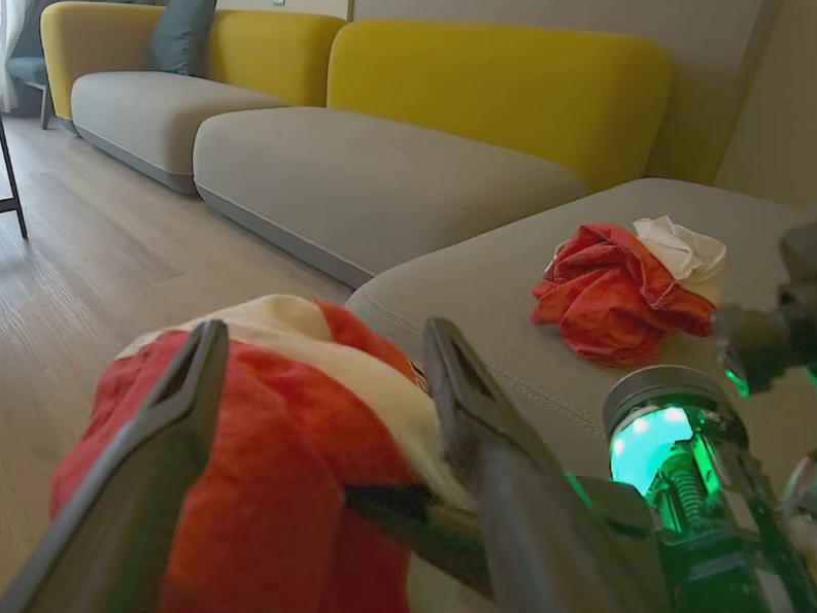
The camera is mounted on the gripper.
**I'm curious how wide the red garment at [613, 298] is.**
Just about 13.3 centimeters.

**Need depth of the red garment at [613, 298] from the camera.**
The depth is 48.0 centimeters.

